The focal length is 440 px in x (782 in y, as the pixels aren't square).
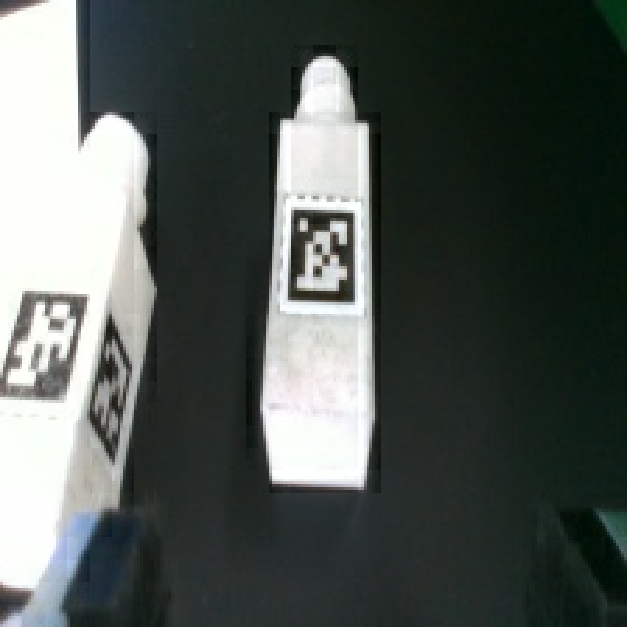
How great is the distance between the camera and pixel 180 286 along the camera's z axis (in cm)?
16.6

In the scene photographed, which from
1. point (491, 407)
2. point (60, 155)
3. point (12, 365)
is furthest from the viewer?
point (60, 155)

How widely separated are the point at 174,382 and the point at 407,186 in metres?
0.101

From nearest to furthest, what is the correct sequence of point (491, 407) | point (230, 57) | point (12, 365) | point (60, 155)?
point (12, 365) < point (491, 407) < point (60, 155) < point (230, 57)

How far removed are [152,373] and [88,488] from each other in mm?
38

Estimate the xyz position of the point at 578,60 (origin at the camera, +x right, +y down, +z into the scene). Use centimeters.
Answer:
(12.2, -6.6, 20.8)

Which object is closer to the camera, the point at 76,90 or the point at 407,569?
the point at 407,569

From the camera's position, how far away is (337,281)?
131mm

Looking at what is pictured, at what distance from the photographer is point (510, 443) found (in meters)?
0.146

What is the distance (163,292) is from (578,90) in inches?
7.34

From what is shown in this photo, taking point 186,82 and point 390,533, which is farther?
point 186,82

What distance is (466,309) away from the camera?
163mm

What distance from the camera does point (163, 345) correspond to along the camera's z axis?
158mm

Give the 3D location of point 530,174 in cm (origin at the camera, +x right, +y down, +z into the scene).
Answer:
(8.8, -3.1, 18.4)

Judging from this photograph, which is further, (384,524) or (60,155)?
(60,155)

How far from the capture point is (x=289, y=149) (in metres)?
0.148

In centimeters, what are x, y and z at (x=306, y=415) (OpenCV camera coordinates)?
(-0.3, 1.6, 11.7)

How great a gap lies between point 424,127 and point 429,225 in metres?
0.031

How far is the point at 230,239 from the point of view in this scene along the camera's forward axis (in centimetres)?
17.3

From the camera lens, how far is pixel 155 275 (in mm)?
168

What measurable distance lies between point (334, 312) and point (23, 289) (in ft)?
0.296

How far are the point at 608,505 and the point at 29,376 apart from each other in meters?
0.172

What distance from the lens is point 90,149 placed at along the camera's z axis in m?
0.151
